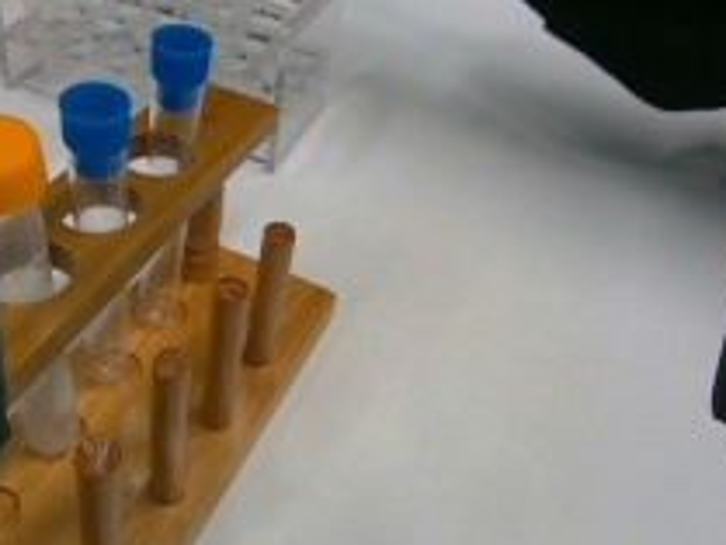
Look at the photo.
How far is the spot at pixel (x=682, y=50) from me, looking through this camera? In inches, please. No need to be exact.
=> ~14 in.
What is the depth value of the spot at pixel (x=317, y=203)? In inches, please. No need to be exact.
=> ~14 in.
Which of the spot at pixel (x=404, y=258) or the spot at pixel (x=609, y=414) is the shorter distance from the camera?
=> The spot at pixel (x=609, y=414).
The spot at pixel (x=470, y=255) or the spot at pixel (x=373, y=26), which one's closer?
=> The spot at pixel (x=470, y=255).
